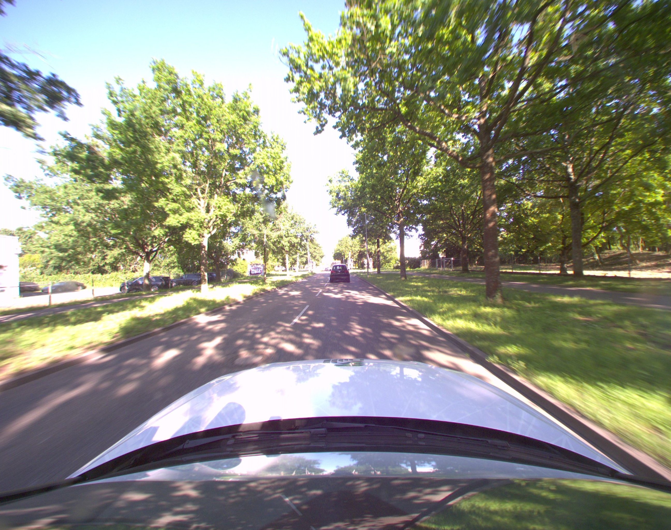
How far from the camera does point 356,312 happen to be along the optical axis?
8151 millimetres

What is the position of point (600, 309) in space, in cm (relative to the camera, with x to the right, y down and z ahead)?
(623, 108, 601)

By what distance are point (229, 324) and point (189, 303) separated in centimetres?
421

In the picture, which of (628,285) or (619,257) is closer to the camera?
(628,285)

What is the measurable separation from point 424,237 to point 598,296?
77.9 feet

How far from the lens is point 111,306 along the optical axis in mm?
10463

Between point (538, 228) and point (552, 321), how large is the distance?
695 inches

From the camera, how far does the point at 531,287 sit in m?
11.4

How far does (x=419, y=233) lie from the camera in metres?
31.1

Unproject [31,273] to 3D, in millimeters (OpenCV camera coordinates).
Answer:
(-51087, 1642, 41591)

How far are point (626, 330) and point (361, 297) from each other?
27.3ft

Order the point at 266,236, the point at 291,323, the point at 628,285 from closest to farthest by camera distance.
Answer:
the point at 291,323 → the point at 628,285 → the point at 266,236

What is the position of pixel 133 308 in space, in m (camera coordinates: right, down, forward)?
(-8.15, 1.76, 9.89)

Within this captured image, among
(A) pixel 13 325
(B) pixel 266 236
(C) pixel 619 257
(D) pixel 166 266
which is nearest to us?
(A) pixel 13 325

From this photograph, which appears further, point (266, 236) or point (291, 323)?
point (266, 236)

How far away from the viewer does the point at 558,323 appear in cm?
540

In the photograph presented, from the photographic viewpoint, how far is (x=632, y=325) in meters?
5.01

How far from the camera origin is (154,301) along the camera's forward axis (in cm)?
1172

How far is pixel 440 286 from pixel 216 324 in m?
11.3

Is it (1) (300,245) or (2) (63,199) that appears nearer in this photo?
(2) (63,199)

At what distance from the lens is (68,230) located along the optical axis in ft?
47.1

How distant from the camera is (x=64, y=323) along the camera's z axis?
742cm

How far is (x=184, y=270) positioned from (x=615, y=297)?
5046cm
